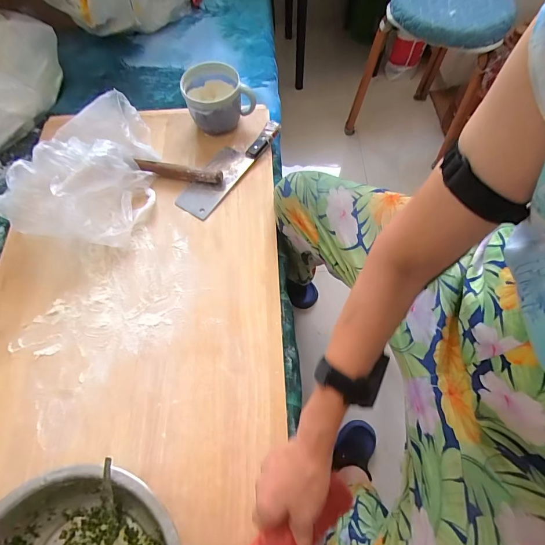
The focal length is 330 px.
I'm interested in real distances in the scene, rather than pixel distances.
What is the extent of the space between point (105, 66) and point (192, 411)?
86.4cm

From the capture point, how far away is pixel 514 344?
327 millimetres

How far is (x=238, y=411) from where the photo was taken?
0.501m

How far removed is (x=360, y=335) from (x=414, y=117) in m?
1.279

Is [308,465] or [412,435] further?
[412,435]

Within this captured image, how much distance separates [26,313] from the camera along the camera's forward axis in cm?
58.3

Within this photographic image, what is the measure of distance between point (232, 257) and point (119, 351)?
0.797 ft

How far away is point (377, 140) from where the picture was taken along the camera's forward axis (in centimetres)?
131.8

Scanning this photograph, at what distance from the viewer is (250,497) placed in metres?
0.453

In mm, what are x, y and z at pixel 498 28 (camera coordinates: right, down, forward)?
(565, -611, 835)

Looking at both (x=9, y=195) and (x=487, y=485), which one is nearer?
(x=487, y=485)

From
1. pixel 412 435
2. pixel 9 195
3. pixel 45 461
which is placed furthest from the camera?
pixel 9 195

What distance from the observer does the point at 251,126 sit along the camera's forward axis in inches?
29.63

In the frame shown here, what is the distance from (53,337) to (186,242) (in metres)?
0.271

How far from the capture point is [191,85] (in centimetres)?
70.7

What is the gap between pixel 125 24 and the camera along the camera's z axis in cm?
80.4

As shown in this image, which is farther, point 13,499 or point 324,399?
point 13,499

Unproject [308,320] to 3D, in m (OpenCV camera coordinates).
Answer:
(0.109, 0.147, 1.018)

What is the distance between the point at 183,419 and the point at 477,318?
41.9 centimetres

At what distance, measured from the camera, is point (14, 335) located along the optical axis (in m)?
0.561

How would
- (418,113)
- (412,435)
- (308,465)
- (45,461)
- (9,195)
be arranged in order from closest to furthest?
(308,465) → (412,435) → (45,461) → (9,195) → (418,113)

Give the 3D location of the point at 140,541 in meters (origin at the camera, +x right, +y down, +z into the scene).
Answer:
(-0.173, 0.350, 0.436)

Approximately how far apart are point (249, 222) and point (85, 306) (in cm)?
32.3
